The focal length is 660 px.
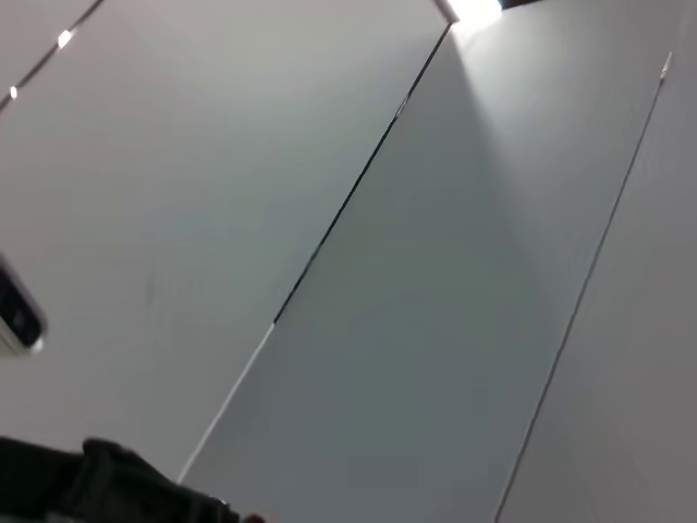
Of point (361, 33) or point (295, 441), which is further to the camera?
point (361, 33)

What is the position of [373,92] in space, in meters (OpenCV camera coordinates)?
(0.026, -0.262, 1.011)

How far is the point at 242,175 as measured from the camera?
878 mm

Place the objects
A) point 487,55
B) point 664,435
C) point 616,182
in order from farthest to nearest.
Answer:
point 487,55 → point 616,182 → point 664,435

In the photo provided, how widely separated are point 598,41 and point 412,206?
31.1cm

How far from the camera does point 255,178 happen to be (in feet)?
2.921

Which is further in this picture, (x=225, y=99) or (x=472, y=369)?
(x=225, y=99)

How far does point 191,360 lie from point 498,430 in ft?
1.332

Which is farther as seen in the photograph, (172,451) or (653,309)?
(172,451)

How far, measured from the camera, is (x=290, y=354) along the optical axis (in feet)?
2.760

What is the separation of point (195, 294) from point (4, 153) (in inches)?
10.43

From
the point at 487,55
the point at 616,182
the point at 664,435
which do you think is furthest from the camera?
the point at 487,55

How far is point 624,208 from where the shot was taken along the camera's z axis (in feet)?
2.203

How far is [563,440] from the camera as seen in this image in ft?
1.882

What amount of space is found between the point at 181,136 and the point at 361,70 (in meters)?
0.313

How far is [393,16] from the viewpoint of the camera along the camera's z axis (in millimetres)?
1039

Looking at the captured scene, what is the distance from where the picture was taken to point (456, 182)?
843 millimetres

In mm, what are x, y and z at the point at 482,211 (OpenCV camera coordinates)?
(151, -61, 783)

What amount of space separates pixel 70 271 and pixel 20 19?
10.97 inches

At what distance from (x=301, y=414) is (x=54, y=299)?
30.4 cm

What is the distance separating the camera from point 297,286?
92.1 centimetres

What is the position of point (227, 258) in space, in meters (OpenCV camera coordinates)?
(-0.169, -0.006, 0.863)

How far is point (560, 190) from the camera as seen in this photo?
0.735m
